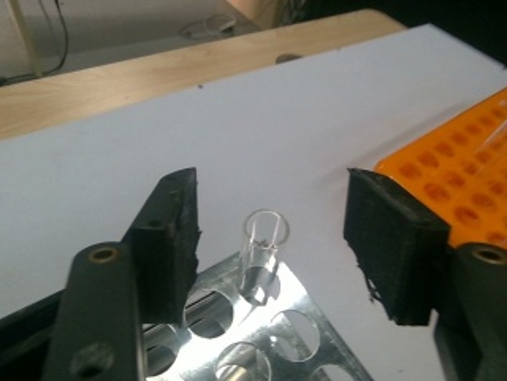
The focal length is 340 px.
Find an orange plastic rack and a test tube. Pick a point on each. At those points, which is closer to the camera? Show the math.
Orange plastic rack: at (490, 194), depth ≈ 22.6 cm
Test tube: at (266, 226), depth ≈ 11.3 cm
Depths: 11.3 < 22.6
Answer: test tube
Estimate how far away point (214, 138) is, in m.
0.296
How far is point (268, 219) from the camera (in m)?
0.114
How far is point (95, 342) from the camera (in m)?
0.051
